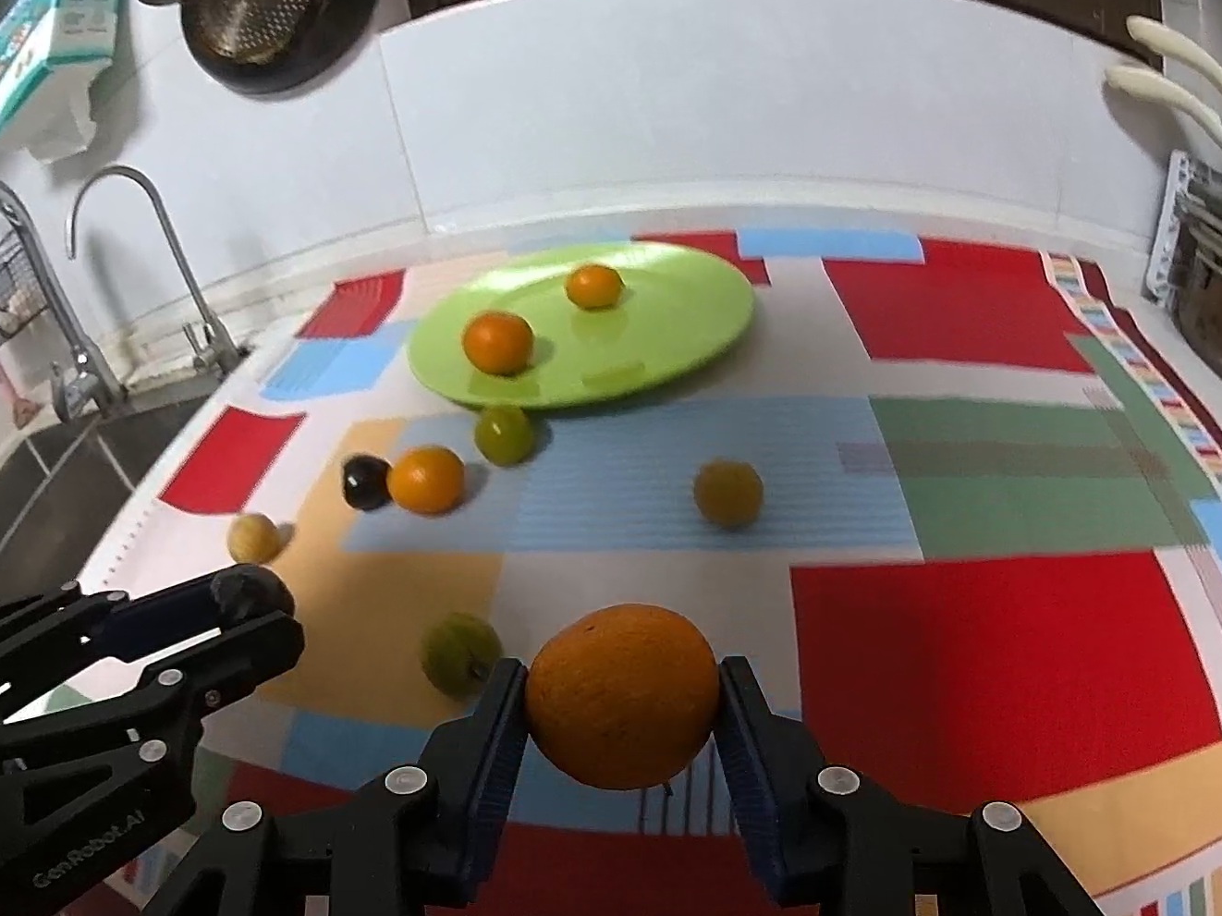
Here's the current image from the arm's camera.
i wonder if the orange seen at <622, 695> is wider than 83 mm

no

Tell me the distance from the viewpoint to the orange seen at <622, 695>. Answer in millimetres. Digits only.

95

